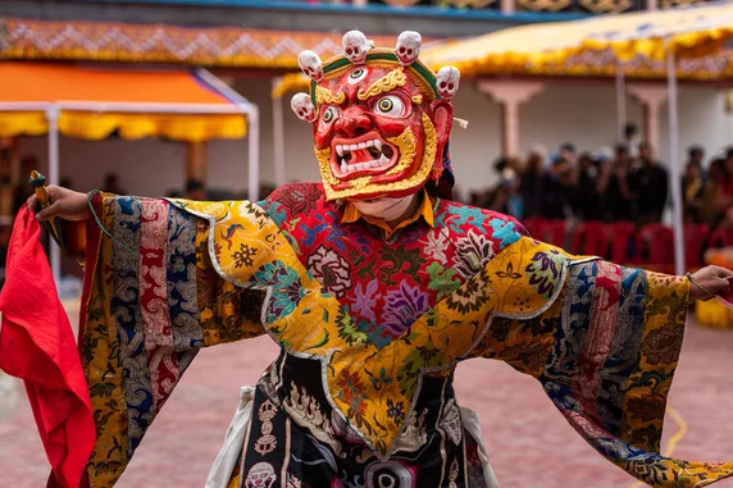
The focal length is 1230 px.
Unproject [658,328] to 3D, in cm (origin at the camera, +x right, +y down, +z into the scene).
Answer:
(78, 23, 329)

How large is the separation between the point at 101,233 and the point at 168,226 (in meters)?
0.17

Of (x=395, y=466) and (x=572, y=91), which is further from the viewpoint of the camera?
(x=572, y=91)

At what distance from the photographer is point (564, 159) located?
12869 mm

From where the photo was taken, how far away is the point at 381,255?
10.2ft

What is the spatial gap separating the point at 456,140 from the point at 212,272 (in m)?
15.7

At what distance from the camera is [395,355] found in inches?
120

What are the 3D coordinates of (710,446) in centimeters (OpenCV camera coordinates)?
(159, 93, 566)

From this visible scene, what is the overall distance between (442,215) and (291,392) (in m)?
0.60

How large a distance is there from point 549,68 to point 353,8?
2954mm

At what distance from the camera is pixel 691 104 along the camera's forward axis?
819 inches

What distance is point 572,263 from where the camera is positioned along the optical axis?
3240 mm

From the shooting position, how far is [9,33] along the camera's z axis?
14.6 meters

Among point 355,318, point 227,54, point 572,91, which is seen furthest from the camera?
point 572,91

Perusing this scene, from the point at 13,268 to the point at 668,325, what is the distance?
1.72 m

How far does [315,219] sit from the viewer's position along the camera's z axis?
316cm

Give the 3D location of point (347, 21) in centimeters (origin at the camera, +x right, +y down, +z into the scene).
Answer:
(-26, -308, 1694)

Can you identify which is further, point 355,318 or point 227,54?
point 227,54

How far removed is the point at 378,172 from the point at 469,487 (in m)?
0.91

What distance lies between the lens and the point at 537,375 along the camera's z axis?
11.1 feet

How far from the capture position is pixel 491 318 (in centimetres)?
316

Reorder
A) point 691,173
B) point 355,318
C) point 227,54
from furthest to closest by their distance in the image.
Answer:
point 227,54 > point 691,173 > point 355,318

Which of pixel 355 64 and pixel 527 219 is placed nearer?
pixel 355 64
